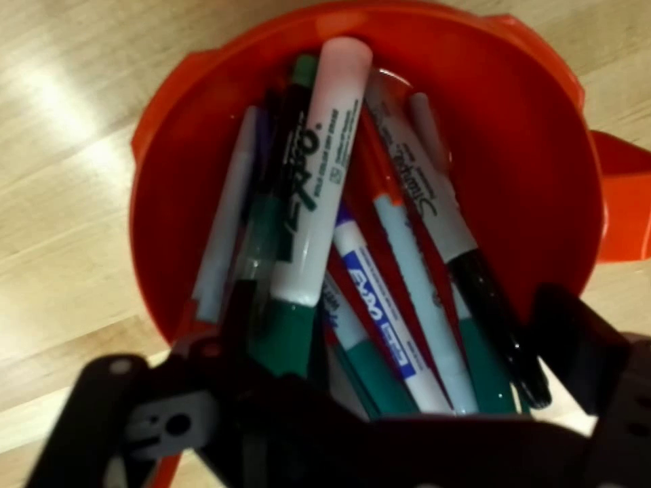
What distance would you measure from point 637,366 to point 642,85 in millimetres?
146

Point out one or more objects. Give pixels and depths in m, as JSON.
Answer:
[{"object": "thinner blue-labelled Expo marker", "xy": [378, 306], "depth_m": 0.173}, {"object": "black cap", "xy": [489, 297], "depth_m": 0.158}, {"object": "green cap", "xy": [287, 336], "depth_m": 0.150}]

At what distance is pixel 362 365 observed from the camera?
0.567ft

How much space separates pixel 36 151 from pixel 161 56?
0.069 meters

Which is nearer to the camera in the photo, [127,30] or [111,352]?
[127,30]

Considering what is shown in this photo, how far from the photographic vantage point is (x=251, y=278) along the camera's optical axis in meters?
0.151

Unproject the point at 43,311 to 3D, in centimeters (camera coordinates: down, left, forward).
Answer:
(3.4, 14.0, 24.2)

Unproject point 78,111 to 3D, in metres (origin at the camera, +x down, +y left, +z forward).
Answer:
(-0.054, 0.101, 0.199)

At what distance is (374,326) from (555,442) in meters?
0.089

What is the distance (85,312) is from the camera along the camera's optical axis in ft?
0.796

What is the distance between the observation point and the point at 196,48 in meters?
0.191

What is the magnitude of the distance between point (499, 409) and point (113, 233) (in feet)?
0.574

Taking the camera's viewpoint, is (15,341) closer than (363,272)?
No

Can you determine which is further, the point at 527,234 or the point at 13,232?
the point at 13,232

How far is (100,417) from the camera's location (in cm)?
8.9

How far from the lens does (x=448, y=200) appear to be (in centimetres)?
16.5

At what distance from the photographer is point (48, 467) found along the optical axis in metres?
0.078

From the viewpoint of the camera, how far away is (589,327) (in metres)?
0.132
